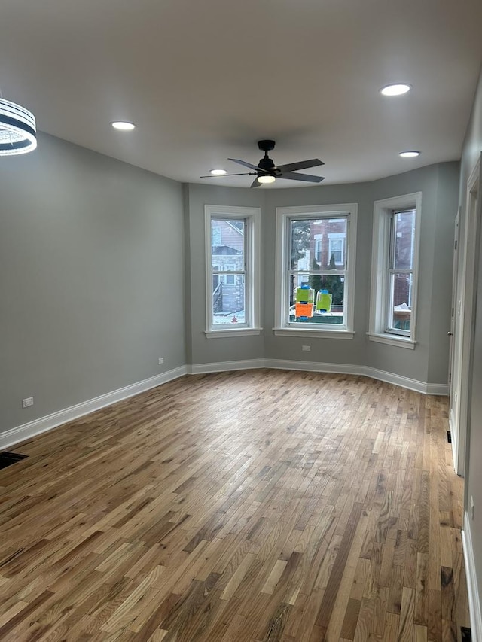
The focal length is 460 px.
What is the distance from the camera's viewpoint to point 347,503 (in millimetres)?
3002

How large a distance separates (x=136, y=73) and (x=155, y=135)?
1.31 meters

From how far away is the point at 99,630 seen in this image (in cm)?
193

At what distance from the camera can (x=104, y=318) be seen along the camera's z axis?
16.4ft

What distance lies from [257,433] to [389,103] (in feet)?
9.69

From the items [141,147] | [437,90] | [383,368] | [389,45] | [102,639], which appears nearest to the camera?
[102,639]

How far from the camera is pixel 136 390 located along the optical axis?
5633 mm

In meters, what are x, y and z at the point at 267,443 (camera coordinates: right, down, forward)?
(0.24, 1.08, 4.04)

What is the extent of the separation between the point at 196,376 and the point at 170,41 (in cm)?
471

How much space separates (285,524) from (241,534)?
28cm

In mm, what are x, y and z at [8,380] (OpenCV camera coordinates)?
(-1968, 504, 3885)

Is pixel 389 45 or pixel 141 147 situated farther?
pixel 141 147

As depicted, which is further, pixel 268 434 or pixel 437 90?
pixel 268 434

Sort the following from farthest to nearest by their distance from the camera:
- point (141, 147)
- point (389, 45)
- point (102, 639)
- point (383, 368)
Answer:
1. point (383, 368)
2. point (141, 147)
3. point (389, 45)
4. point (102, 639)

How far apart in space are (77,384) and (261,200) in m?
3.85

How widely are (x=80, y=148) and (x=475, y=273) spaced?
3.79 metres

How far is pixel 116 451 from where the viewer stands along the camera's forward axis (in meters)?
3.84

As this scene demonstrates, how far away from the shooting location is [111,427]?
175 inches

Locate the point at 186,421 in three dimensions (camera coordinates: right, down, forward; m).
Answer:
(-0.55, 1.01, 4.61)

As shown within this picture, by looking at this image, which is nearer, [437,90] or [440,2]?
[440,2]

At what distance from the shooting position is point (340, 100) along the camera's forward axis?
10.7ft

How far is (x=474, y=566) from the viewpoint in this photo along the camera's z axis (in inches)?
82.0

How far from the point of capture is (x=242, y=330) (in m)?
6.99
